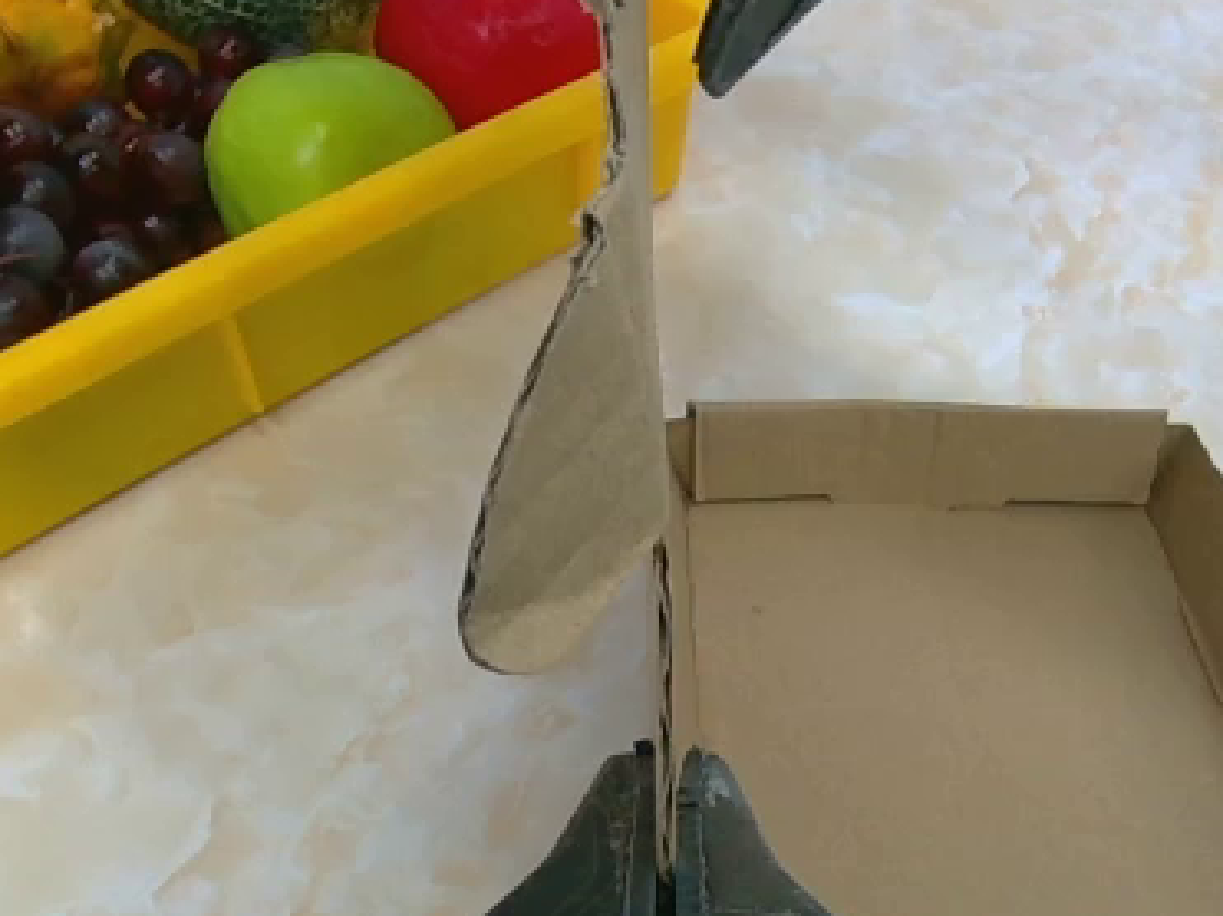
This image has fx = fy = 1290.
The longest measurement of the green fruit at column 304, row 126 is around 61 mm.
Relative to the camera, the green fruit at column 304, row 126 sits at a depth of 347 mm.
